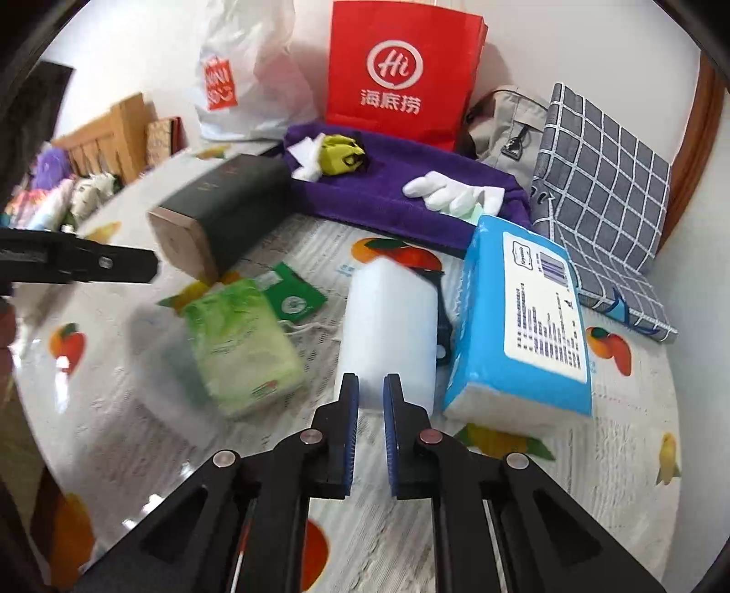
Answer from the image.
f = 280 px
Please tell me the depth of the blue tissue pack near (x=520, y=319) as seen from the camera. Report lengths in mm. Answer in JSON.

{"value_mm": 147}

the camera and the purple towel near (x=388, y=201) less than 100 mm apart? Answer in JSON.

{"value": false}

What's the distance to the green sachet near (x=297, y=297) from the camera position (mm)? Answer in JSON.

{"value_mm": 208}

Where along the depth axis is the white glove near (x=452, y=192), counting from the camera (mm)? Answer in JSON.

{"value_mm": 286}

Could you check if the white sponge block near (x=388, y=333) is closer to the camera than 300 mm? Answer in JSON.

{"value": true}

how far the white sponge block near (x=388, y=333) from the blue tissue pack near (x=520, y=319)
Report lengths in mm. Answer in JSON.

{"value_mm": 79}

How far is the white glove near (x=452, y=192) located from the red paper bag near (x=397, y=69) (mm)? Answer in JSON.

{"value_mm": 232}

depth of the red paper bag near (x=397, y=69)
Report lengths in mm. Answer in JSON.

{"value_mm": 301}

